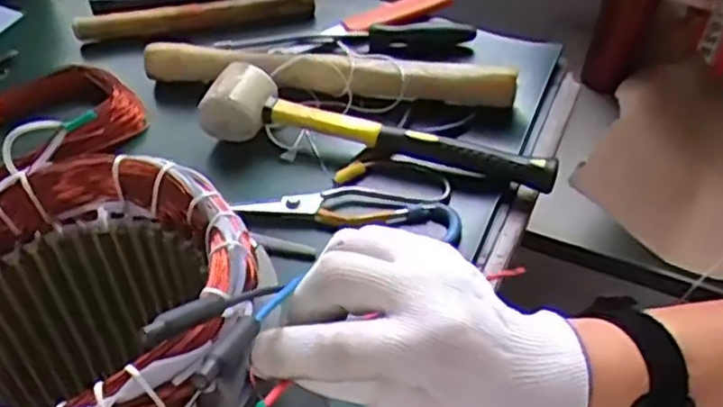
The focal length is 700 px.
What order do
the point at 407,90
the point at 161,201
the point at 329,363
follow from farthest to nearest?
the point at 407,90 → the point at 161,201 → the point at 329,363

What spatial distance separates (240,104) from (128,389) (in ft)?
1.19

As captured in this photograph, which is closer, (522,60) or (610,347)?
(610,347)

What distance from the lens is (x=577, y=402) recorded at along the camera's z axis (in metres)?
0.28

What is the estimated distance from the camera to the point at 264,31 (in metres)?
0.78

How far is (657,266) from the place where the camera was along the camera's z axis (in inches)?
28.86

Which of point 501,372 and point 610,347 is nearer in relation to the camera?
point 501,372

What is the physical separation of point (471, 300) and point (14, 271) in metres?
0.20

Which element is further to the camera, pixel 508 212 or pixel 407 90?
pixel 407 90

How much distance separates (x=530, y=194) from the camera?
56.7 cm

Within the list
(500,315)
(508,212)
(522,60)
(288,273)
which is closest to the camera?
(500,315)

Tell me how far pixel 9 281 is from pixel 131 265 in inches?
2.06

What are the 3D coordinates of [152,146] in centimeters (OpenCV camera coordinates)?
(-18.6, -5.1, 62.6)

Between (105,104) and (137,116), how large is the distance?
1.45 inches

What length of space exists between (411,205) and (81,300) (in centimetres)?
26.5

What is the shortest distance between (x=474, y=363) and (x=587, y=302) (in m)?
0.57

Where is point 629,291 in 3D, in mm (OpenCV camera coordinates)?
(294, 96, 772)

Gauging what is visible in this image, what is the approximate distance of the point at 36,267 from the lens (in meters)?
0.32

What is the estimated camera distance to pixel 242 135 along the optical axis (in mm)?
581

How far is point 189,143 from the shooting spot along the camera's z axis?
2.029 ft

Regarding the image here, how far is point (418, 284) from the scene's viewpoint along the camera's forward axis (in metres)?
0.26

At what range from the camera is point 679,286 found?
0.74 metres

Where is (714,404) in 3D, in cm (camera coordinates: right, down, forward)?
(15.9, 9.1, 31.7)
